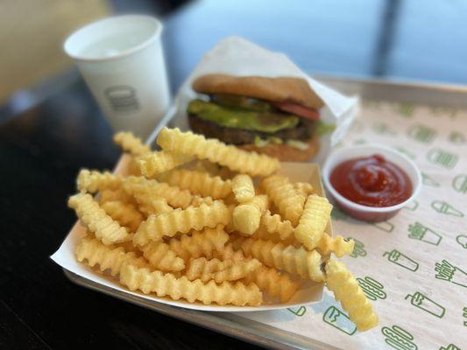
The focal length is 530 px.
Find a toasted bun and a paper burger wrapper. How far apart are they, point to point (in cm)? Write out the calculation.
Toasted bun: pixel (259, 88), depth: about 40.4 cm
Paper burger wrapper: pixel (267, 66), depth: about 41.6 cm
Gap in the image plane: about 2.0 cm
Depth gap = 41.6 - 40.4 = 1.2 cm
Distance = sqrt(gap in the image plane^2 + depth gap^2) = sqrt(2.0^2 + 1.2^2) = 2.3 cm
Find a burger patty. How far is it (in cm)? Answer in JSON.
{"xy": [246, 134], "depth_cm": 41.1}
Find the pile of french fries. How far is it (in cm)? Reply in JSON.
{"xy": [210, 227], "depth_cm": 33.5}
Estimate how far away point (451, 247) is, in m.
0.36
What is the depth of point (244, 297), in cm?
31.5
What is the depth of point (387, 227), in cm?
37.6
